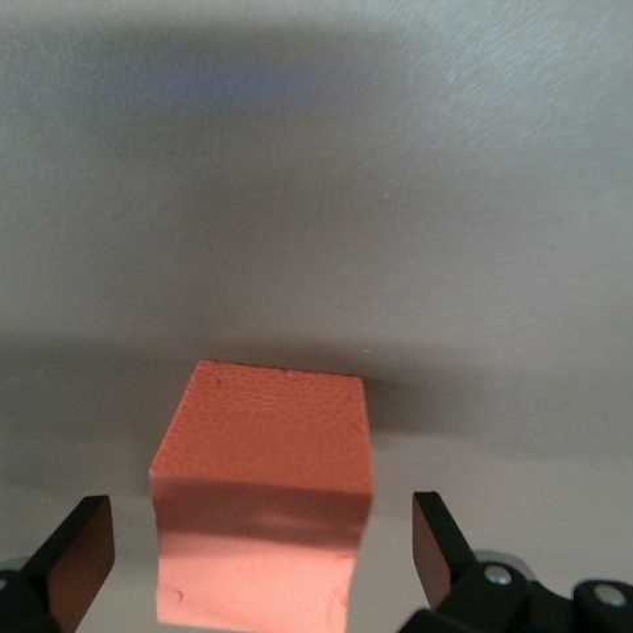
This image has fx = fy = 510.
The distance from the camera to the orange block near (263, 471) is 14.3cm.
